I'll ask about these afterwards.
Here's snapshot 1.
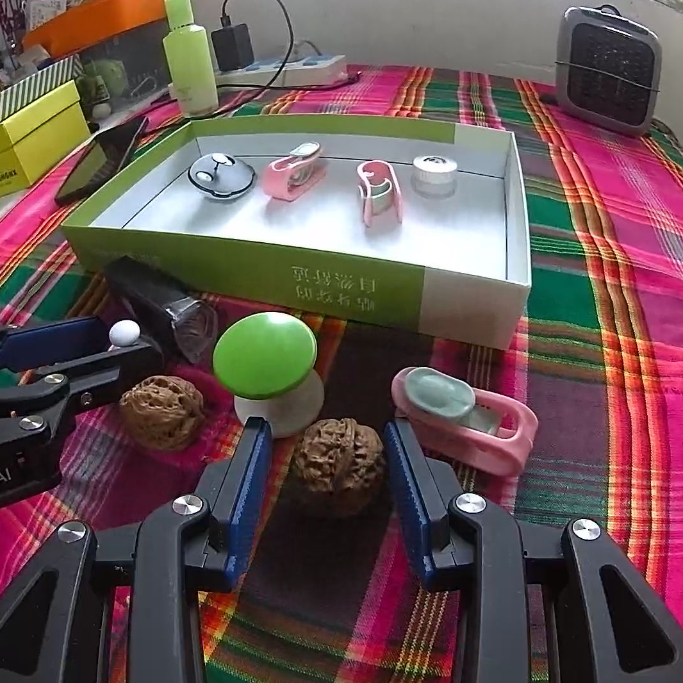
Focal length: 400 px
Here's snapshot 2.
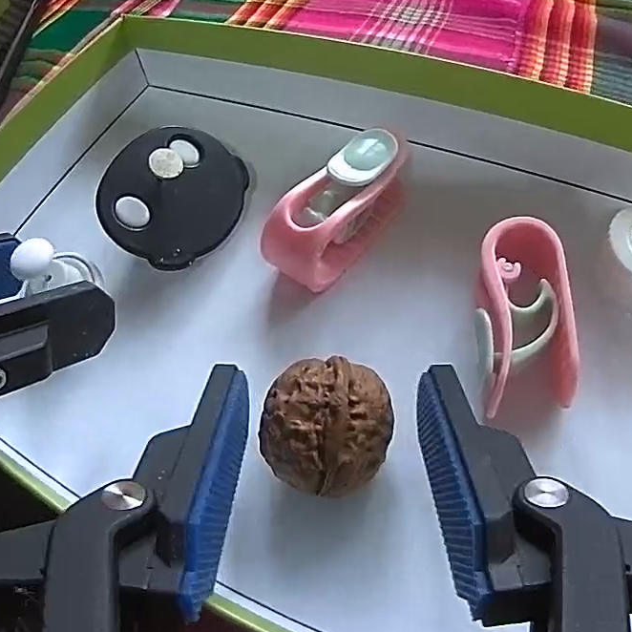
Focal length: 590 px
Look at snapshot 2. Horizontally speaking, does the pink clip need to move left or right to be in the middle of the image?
left
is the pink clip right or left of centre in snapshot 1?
right
